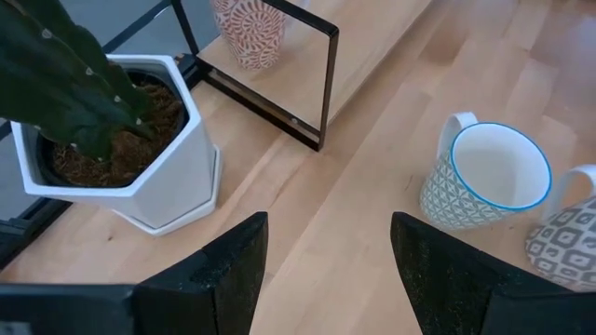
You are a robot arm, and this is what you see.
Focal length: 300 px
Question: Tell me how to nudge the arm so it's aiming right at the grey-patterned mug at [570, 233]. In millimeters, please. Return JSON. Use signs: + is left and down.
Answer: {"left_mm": -231, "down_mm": 89}

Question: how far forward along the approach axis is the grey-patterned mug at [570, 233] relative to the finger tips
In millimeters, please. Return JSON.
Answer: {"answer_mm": 136}

